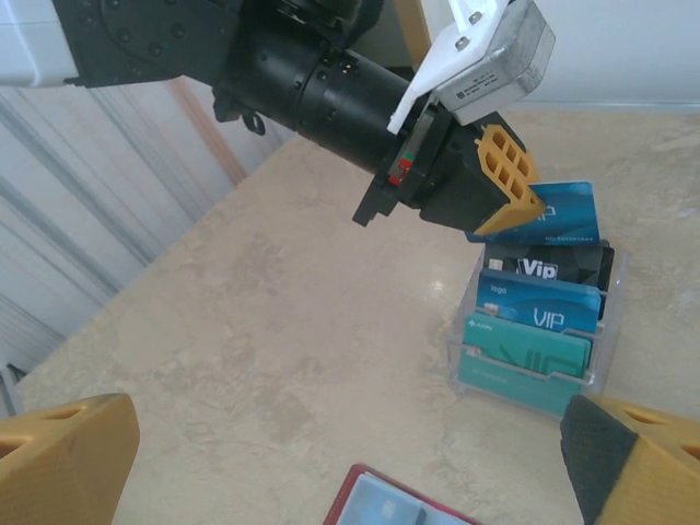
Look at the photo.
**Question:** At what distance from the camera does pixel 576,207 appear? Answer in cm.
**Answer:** 25.2 cm

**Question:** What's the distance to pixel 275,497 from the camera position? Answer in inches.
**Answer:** 13.7 in

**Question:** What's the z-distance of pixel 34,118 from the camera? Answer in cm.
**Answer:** 59.1 cm

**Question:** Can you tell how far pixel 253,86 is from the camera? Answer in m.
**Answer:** 0.229 m

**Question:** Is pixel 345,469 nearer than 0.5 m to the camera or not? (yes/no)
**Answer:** yes

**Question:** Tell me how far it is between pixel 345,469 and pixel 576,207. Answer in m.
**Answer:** 0.257 m

